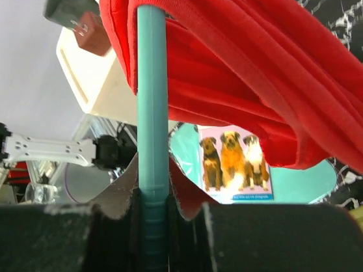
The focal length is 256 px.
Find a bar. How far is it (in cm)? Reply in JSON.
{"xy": [153, 95], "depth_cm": 9.0}
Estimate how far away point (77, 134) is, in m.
0.970
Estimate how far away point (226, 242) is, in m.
0.032
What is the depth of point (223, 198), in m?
0.539
